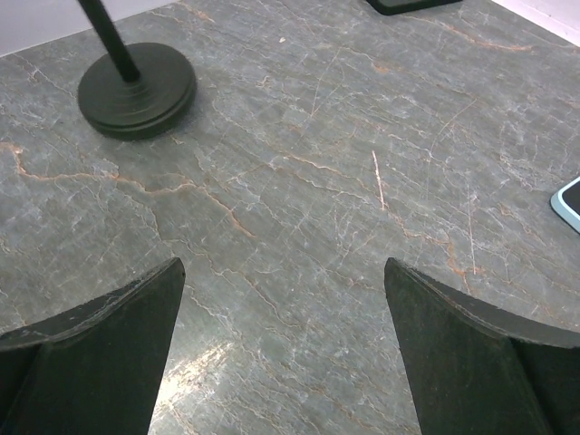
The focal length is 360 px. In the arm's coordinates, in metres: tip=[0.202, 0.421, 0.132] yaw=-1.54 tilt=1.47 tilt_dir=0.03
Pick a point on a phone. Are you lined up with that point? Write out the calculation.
Phone: at (565, 201)
Where the gripper would land if it went straight down: (274, 343)
Offset right in the picture ≈ 0.257 m
Offset up in the picture ≈ 0.121 m
Picture right, in the arm's axes = (cos(yaw), sin(yaw)) = (cos(-1.54), sin(-1.54)) = (0.031, -1.000)
Picture up, in the arm's axes = (-sin(yaw), cos(yaw)) = (1.000, 0.031)
Move = offset right × picture right + offset up × picture up = 0.257 × (0.031, -1.000) + 0.121 × (1.000, 0.031) = (0.129, -0.253) m
Goal = tip + move = (0.202, 0.421) + (0.129, -0.253) = (0.331, 0.168) m
Length of the move = √(0.129² + (-0.253)²) = 0.284 m
Lined up (within 0.02 m)? 0.284 ≥ 0.02, so no
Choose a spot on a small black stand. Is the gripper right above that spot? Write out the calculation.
Small black stand: at (138, 91)
Where the gripper would land if it went straight down: (274, 343)
Offset right in the picture ≈ -0.132 m
Offset up in the picture ≈ 0.216 m
Picture right, in the arm's axes = (cos(yaw), sin(yaw)) = (cos(-1.54), sin(-1.54)) = (0.031, -1.000)
Picture up, in the arm's axes = (-sin(yaw), cos(yaw)) = (1.000, 0.031)
Move = offset right × picture right + offset up × picture up = -0.132 × (0.031, -1.000) + 0.216 × (1.000, 0.031) = (0.212, 0.139) m
Goal = tip + move = (0.202, 0.421) + (0.212, 0.139) = (0.414, 0.560) m
Length of the move = √(0.212² + 0.139²) = 0.254 m
Lined up (within 0.02 m)? 0.254 ≥ 0.02, so no
